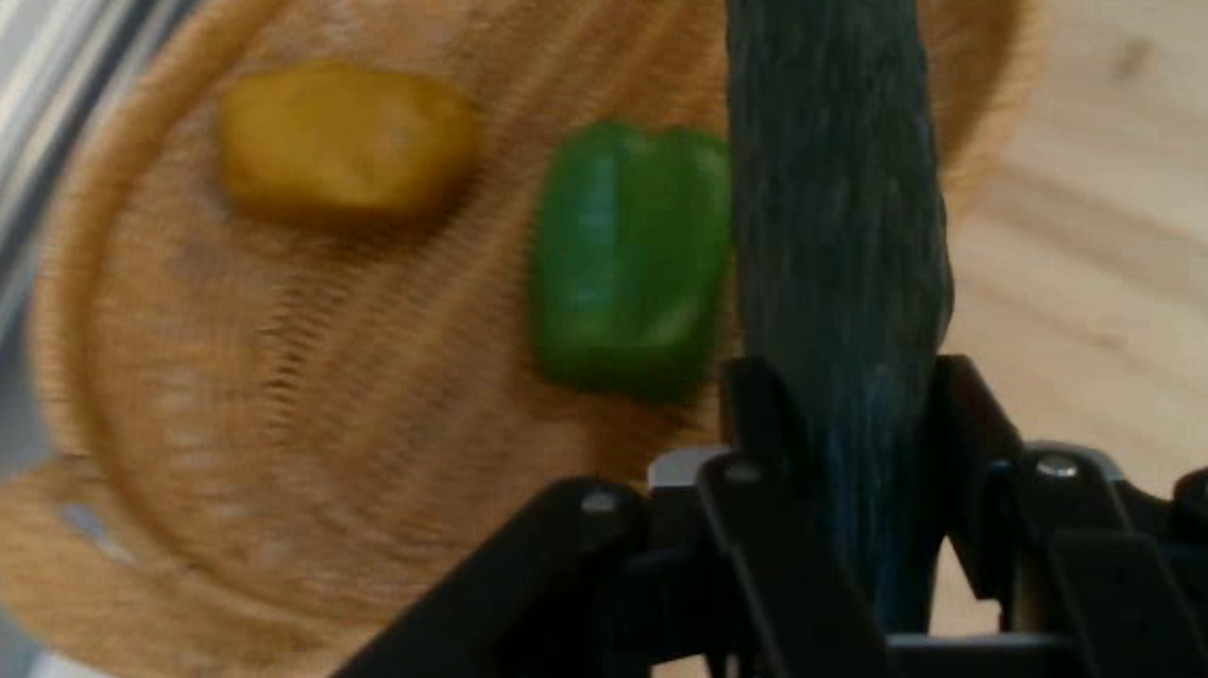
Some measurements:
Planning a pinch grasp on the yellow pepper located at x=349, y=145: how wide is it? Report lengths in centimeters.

Somewhere near 5.7 centimeters.

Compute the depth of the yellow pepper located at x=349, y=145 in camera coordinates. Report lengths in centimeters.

Estimated at 42.9 centimeters.

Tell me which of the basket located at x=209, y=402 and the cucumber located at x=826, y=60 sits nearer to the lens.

The closer one is the cucumber.

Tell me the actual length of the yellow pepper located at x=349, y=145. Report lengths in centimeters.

I'd say 8.7 centimeters.

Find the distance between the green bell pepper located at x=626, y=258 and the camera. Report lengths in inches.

Roughly 15.1 inches.

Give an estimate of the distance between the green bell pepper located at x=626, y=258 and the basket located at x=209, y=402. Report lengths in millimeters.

It's about 158 millimeters.

